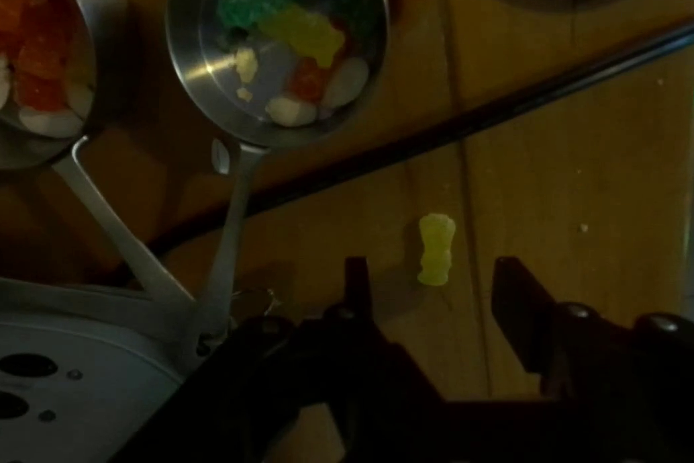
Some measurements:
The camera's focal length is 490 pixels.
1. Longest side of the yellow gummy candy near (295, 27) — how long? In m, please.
0.021
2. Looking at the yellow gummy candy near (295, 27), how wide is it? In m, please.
0.011
